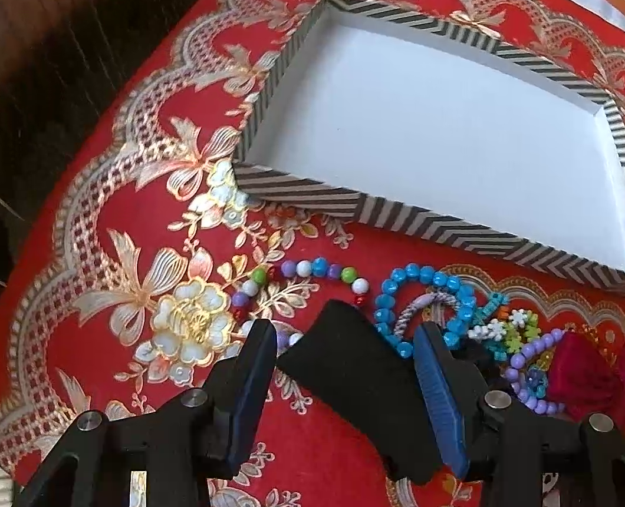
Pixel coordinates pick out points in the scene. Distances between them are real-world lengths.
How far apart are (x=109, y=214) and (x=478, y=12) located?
46.0cm

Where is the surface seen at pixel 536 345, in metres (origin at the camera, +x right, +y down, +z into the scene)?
(0.136, 0.058, 0.188)

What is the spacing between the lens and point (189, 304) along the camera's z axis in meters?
0.212

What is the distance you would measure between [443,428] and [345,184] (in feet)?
0.619

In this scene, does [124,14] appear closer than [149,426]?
No

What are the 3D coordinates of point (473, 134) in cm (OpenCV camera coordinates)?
(13.2, -9.9, 26.8)

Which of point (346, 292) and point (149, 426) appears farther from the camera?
point (346, 292)

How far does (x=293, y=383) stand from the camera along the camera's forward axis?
196mm

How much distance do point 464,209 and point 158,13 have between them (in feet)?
1.715

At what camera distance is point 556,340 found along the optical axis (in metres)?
0.190

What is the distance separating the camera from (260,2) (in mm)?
337

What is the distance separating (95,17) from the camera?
12.63 inches

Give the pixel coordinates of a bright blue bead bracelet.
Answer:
(425, 281)

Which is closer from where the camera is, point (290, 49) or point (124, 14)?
point (290, 49)

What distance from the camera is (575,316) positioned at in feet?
0.700

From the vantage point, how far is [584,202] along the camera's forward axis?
250 millimetres

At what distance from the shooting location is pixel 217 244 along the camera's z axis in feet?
0.745

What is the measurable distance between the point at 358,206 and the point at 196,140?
0.138 meters
